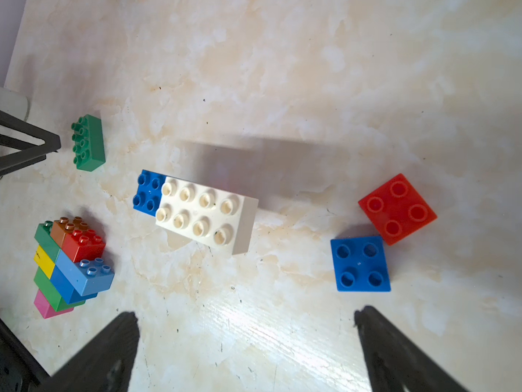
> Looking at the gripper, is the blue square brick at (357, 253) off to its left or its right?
right
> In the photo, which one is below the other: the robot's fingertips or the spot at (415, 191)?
the robot's fingertips
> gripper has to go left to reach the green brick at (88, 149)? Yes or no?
yes
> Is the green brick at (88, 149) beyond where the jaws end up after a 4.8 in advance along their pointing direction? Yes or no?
yes
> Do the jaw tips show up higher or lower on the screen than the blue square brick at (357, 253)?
lower
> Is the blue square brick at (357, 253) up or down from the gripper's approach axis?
down
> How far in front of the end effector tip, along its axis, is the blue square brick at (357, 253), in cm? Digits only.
6.7
